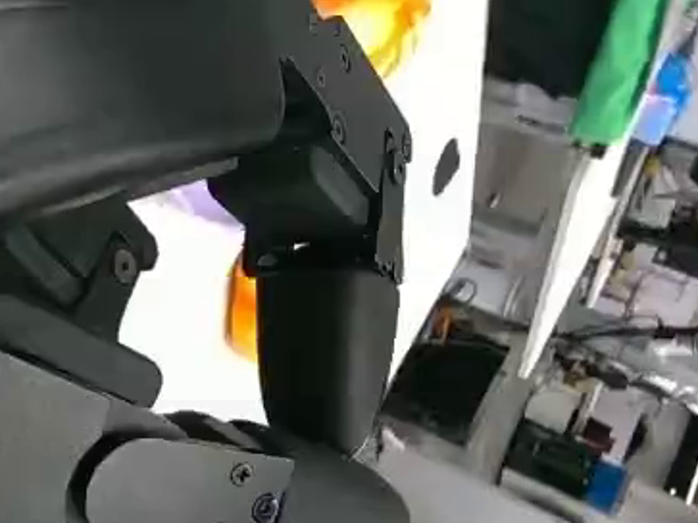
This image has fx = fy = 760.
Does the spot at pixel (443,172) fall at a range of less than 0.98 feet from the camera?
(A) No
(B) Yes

A

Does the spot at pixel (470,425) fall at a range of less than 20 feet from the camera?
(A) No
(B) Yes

B

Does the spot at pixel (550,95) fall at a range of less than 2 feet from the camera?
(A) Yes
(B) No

B

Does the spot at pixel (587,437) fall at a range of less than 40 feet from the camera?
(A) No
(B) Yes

B

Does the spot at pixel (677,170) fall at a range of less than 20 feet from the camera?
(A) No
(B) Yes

B

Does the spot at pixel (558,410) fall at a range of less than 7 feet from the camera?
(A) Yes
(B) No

B

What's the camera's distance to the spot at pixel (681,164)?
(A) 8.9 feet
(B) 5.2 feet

A

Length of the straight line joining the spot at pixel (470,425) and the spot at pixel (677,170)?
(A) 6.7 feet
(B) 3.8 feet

B

